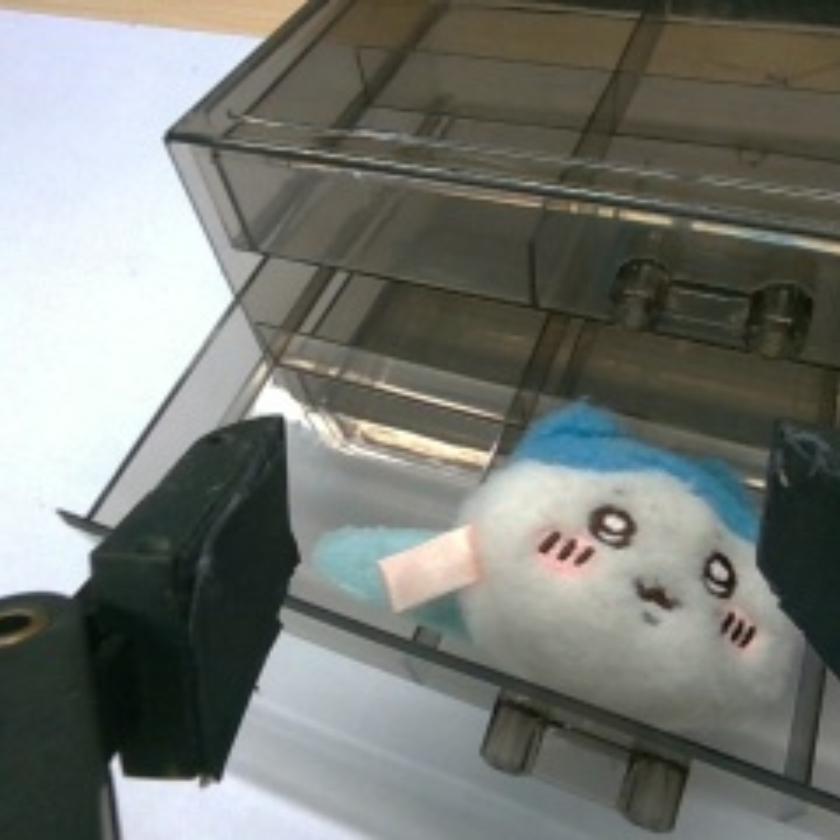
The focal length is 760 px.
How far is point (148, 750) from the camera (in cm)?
7.0
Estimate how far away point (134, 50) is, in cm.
41.9
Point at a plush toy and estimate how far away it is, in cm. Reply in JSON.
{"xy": [593, 575], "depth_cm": 12.8}
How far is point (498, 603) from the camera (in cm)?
13.1
